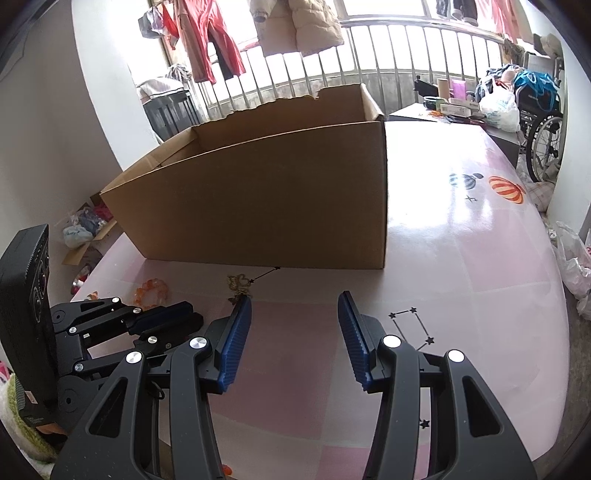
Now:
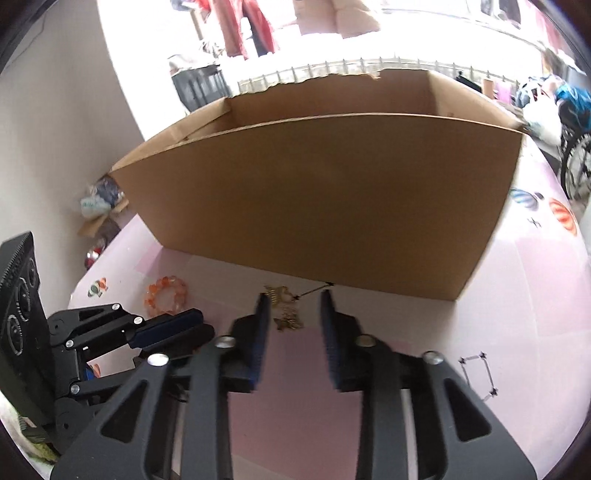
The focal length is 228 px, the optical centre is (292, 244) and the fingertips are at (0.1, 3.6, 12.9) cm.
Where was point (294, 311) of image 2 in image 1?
[249, 292]
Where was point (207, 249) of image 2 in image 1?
[182, 255]
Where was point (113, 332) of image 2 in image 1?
[114, 320]
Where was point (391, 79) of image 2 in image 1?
[328, 97]
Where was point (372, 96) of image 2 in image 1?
[312, 113]
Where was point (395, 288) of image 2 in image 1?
[328, 264]
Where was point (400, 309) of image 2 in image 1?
[335, 280]
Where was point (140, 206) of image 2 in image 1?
[125, 223]
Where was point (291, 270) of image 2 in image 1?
[249, 261]
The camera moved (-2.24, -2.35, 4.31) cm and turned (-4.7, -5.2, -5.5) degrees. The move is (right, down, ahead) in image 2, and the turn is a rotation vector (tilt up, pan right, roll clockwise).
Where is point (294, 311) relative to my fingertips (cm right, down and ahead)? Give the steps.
Match in image 1: (249, 292)
Lens distortion: small
Without the rotation = (249, 292) rotated by (4.7, 5.2, 5.5) degrees = (267, 269)
Disparity in y = 269 − 311 = -42 px
Pixels from centre = 269 − 244 = 25 px
Depth = (focal length × move down − pixels from centre × move ahead) / disparity = (228 × (-2.35) − 25 × 4.31) / (-42) = (-535.8 − 107.75) / (-42) = -643.55 / (-42) = 15.3 cm
Right of the camera = (x − centre x) × depth / focal length = (294 − 292) × 15.3 / 228 = 0.1 cm
Down from the camera = (y − centre y) × depth / focal length = (311 − 244) × 15.3 / 228 = 4.5 cm
Offset = (right, down, depth) − fingertips = (0.1, 4.5, 15.3) − (0.1, 3.6, 12.9) = (0.0, 0.9, 2.4) cm
Between the fingers? no
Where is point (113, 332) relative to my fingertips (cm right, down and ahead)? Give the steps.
Match in image 1: (114, 320)
Lens distortion: too large to triangulate
Depth ≈ 11.1 cm
Right of the camera ≈ -12.2 cm
Down from the camera ≈ 6.0 cm
Offset = (right, down, depth) − fingertips = (-12.2, 6.0, 11.1) − (0.1, 3.6, 12.9) = (-12.3, 2.4, -1.8) cm
Between the fingers? no
